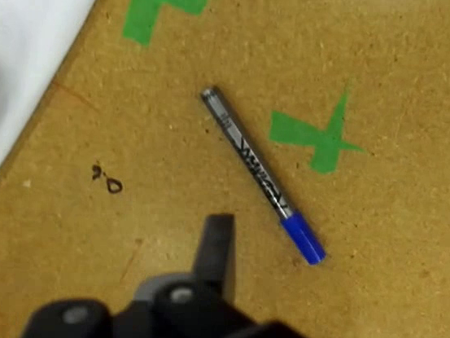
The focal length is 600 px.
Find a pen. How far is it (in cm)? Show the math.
Pixel: (294, 224)
Endpoints: (204, 89), (319, 261)
Size in the image = √((319 − 204)² + (261 − 89)²) = 207 px
Physical size ≈ 16.1 cm
Depth = focal length × physical size ÷ size in the image = 600 × 16.1 ÷ 207 = 46.7 cm
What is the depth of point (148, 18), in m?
0.446
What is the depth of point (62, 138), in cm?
47.4
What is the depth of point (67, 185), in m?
0.485
